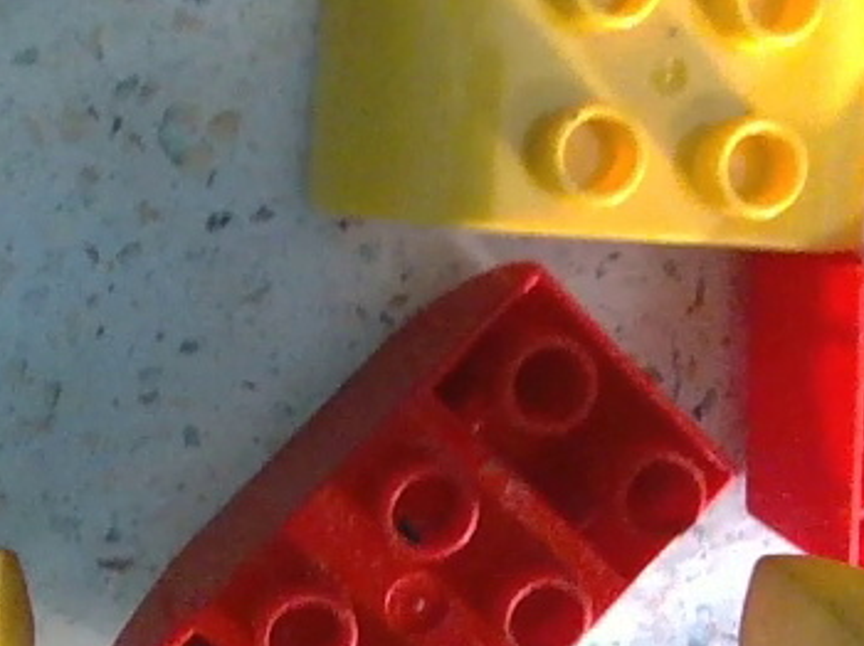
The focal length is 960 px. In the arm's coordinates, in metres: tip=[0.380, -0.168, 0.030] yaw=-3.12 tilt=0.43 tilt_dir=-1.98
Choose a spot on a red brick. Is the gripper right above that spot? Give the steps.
Red brick: at (408, 575)
Spot straight below the gripper: (383, 605)
Gap right in the image ~ 0.003 m
Gap up in the image ~ 0.003 m
Image right, in the arm's axes = (cos(yaw), sin(yaw)) = (cos(-3.12), sin(-3.12)) = (-1.000, -0.022)
Image up, in the arm's axes = (-sin(yaw), cos(yaw)) = (0.022, -1.000)
Move = gap right * image right + gap up * image up = 0.003 * (-1.000, -0.022) + 0.003 * (0.022, -1.000) = (-0.003, -0.003) m
Goal = tip + move = (0.380, -0.168) + (-0.003, -0.003) = (0.377, -0.171) m
Distance to move = sqrt((-0.003)**2 + (-0.003)**2) = 0.004 m
Lined up (within 0.02 m)? 0.004 < 0.02, so yes
